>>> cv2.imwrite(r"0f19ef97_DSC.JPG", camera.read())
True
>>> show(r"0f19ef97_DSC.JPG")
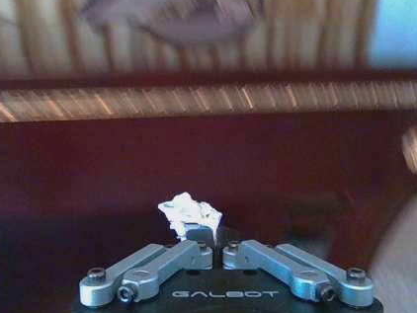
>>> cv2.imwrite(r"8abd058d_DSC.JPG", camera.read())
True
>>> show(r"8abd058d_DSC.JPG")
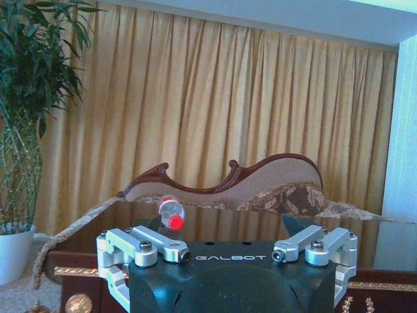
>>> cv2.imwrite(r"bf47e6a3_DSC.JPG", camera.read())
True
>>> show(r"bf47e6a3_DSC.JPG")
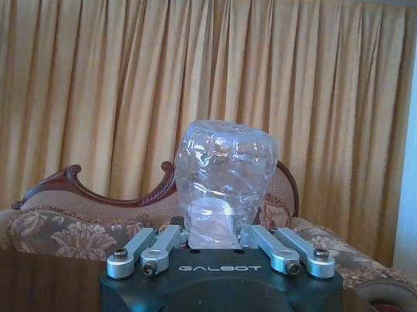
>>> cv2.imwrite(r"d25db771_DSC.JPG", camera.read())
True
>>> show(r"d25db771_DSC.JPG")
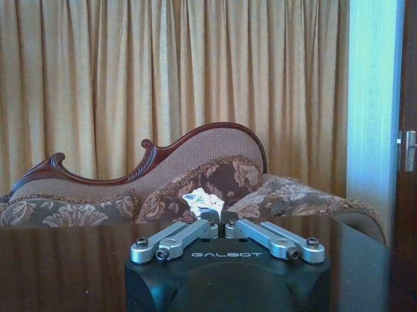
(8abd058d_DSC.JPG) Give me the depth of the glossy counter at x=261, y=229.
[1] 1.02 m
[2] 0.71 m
2
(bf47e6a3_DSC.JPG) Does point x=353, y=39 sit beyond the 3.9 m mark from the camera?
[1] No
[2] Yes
1
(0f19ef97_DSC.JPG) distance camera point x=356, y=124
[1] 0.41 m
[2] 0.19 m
1
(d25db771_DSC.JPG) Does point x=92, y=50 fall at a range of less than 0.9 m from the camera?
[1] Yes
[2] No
2
